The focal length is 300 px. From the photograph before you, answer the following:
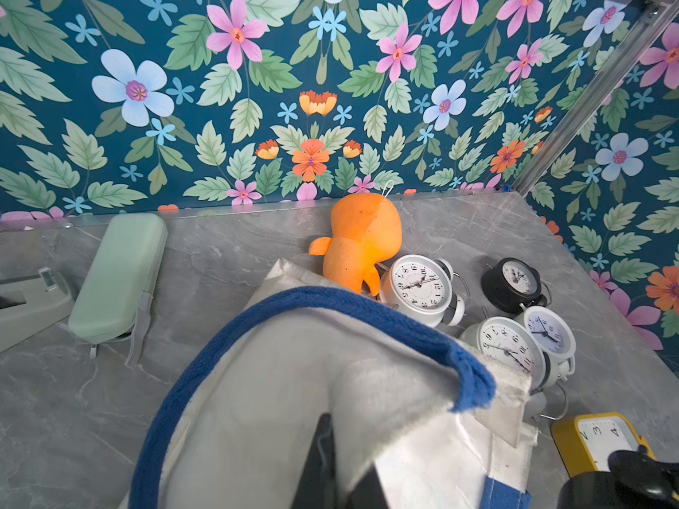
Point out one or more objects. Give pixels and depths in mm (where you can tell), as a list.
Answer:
- canvas bag [255, 395]
- green case [118, 276]: 383 mm

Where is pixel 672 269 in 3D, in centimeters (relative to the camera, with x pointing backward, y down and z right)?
(-52.5, 2.5, 60.6)

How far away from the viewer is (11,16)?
1.032 feet

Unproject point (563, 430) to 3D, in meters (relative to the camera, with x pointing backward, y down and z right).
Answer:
(-0.388, 0.223, 0.303)

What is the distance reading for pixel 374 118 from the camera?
1.716 ft

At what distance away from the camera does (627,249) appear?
583 millimetres

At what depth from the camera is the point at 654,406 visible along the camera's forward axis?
0.467 meters

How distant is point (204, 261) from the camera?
0.469 meters

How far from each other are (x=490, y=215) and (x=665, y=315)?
352mm

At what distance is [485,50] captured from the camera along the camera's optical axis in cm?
48.7

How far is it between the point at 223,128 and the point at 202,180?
3.86 inches

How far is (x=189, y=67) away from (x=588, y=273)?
842mm

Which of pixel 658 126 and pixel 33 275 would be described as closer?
pixel 33 275

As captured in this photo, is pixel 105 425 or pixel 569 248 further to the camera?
pixel 569 248

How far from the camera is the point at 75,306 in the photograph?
1.192 feet

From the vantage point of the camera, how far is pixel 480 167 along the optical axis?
69.7 cm

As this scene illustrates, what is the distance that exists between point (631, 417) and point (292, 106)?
69.9cm

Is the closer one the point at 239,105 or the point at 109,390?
the point at 109,390
